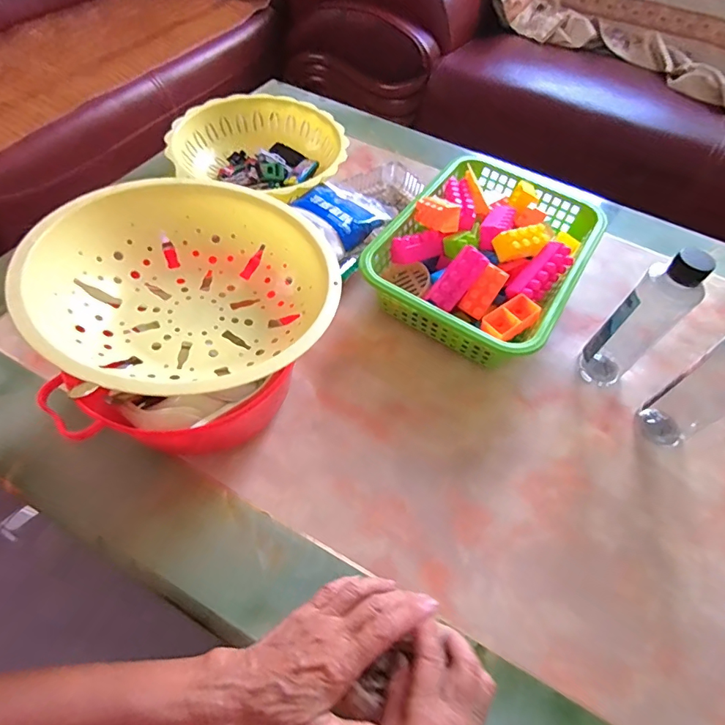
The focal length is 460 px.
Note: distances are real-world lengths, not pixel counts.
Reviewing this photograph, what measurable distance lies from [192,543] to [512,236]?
0.464m

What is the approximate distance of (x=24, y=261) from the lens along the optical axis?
36.1 centimetres

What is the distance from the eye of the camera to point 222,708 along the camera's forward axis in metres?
0.293

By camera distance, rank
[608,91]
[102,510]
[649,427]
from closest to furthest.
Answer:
[102,510] < [649,427] < [608,91]

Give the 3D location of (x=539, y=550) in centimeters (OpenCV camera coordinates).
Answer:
(16.6, 17.6, 42.9)

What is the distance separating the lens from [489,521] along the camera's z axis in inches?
17.36

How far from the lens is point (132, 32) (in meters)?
1.128

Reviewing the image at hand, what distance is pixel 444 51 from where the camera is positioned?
117.4 cm

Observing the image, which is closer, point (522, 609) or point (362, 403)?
point (522, 609)

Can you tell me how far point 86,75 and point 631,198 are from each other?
4.080 feet

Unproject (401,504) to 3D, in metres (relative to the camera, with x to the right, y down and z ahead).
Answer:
(0.038, 0.138, 0.442)

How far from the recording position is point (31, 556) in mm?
853

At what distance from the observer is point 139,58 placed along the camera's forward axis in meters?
1.031

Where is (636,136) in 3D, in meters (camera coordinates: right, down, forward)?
(0.620, -0.512, 1.036)

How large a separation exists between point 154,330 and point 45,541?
0.712 metres

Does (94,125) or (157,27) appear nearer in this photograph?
(94,125)

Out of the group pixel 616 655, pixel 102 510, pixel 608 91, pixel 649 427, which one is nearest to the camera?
pixel 616 655

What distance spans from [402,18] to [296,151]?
2.471 ft

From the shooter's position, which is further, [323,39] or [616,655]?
[323,39]

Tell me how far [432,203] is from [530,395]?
0.266m

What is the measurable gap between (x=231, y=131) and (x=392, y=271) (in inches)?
15.09

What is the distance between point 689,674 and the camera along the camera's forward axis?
376 mm

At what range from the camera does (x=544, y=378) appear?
53.2 cm
